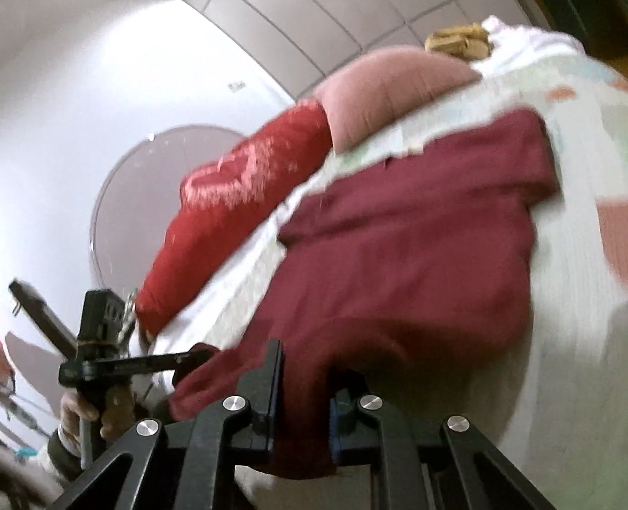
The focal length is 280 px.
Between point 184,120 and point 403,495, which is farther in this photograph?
point 184,120

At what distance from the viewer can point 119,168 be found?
1328mm

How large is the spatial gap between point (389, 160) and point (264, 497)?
50.2 cm

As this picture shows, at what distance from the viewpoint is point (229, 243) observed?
680 mm

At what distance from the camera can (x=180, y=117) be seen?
1.653 m

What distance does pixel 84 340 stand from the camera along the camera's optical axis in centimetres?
20.3

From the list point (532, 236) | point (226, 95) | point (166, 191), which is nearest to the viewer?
point (532, 236)

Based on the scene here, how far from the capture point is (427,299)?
200 mm

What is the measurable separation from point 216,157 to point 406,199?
1.707m

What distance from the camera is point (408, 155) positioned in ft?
1.391

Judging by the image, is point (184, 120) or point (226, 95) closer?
point (184, 120)

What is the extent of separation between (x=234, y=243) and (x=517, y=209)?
61.7 centimetres

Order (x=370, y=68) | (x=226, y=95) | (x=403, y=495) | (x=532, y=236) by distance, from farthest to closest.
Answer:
(x=226, y=95) → (x=370, y=68) → (x=532, y=236) → (x=403, y=495)

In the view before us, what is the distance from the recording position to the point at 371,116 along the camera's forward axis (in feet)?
1.910

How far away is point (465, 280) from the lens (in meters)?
0.186

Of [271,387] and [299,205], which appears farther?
[299,205]

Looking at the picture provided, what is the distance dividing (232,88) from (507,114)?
2.251 meters

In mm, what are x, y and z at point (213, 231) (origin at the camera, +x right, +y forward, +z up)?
(-243, 658, 60)

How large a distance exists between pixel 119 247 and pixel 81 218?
30.7cm

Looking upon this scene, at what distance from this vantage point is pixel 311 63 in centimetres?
198.8

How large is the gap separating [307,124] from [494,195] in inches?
27.62

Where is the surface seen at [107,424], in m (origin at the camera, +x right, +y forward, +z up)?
(-0.204, 0.188, -0.166)

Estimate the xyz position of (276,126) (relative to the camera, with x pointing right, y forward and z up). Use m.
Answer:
(-0.112, 0.842, 0.415)
